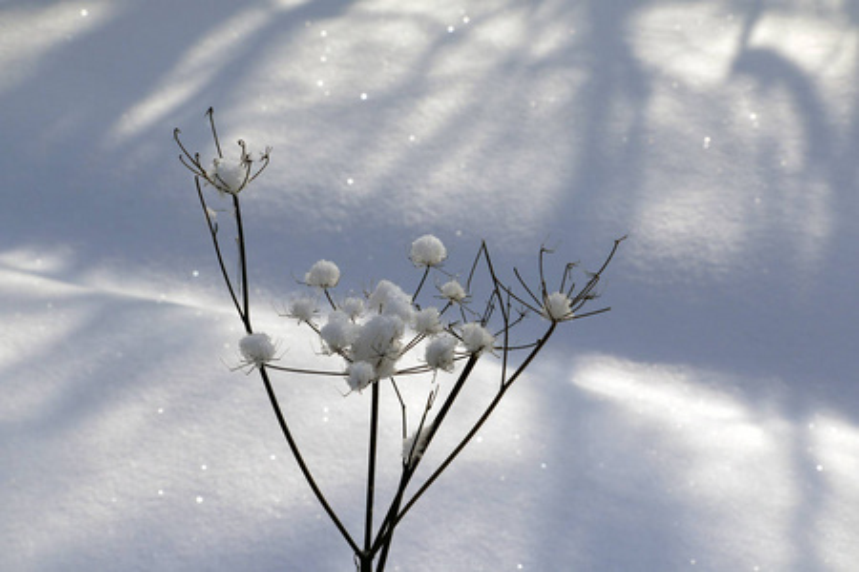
The curved stem @ column 302, row 462 lies at roughly 68.4 cm from the camera.
Measured across, the curved stem @ column 302, row 462 comes to 0.3 cm.
The true length of the curved stem @ column 302, row 462, not its pixel size, is 9.0 cm.
The distance separating the thin plant stem @ column 474, row 428 and the curved stem @ column 302, row 462 is roughly 8.1 cm.
The range from the camera to the thin plant stem @ column 474, row 428 is 70.9 cm.
